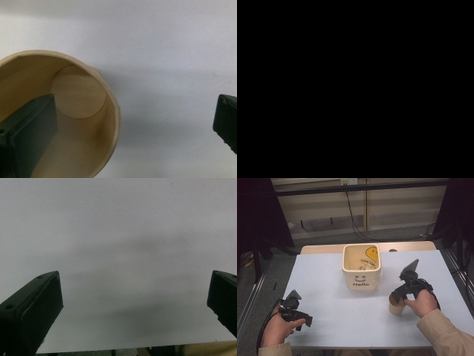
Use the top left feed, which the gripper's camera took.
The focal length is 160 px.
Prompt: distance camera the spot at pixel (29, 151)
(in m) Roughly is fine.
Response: 0.07 m

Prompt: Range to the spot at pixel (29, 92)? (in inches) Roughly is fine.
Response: 4 in

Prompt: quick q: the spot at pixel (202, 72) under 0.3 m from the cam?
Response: yep

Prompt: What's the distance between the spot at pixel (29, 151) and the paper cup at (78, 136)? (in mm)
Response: 65 mm

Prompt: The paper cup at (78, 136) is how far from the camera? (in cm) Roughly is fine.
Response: 13 cm

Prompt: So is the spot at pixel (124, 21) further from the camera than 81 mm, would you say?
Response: yep

